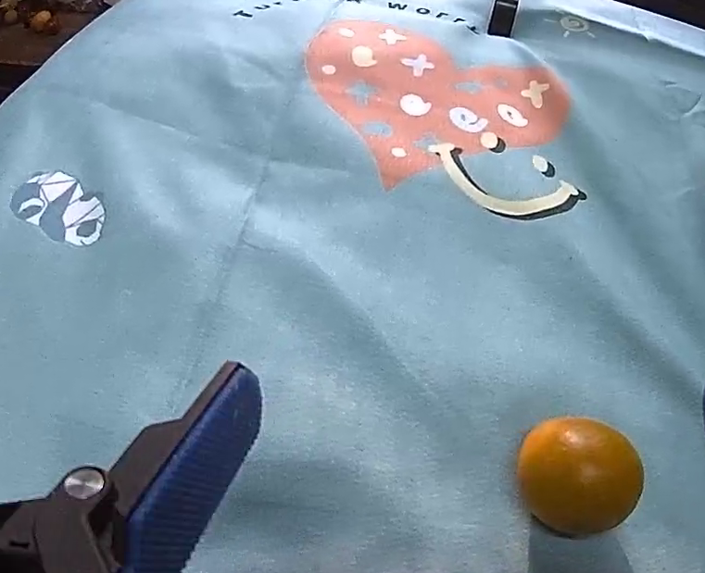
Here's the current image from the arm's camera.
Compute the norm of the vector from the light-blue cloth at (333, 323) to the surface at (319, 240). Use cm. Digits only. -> 4.1
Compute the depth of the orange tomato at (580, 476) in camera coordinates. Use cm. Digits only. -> 15.0
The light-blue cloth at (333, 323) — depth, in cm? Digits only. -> 21.1
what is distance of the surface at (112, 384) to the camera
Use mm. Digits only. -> 188
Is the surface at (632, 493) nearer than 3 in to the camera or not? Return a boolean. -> false
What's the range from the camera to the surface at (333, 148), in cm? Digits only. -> 26.6
